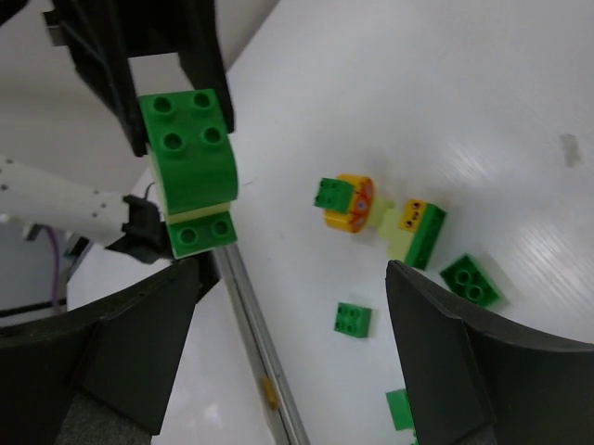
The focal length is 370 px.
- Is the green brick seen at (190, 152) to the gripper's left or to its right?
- Left
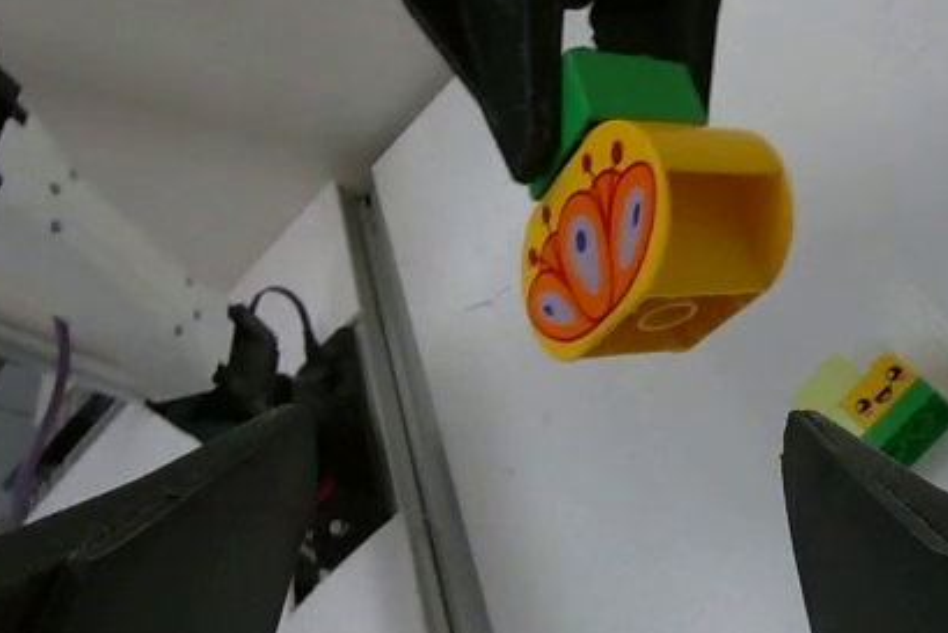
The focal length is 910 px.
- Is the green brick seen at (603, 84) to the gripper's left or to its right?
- Right
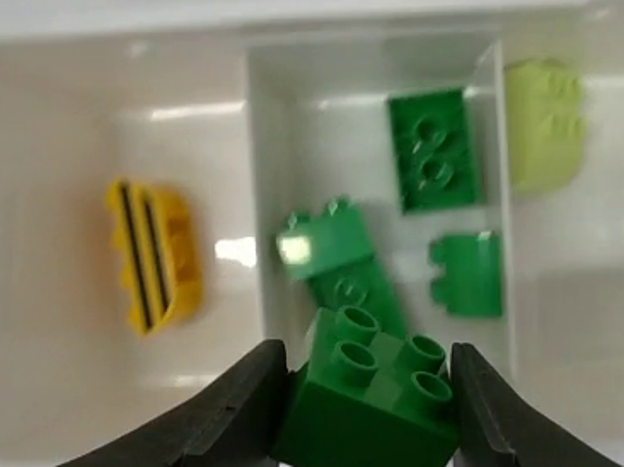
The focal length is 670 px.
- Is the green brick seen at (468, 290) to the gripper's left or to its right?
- Right
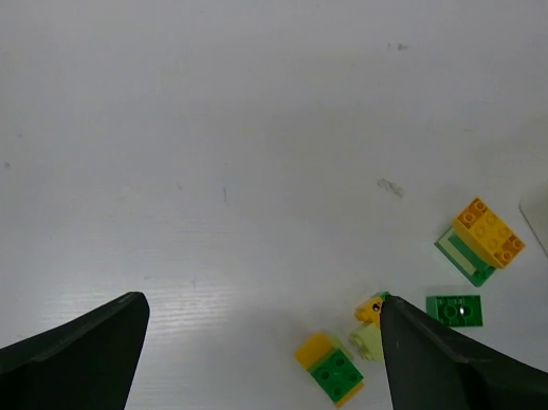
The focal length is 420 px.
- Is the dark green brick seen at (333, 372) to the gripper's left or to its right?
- Right
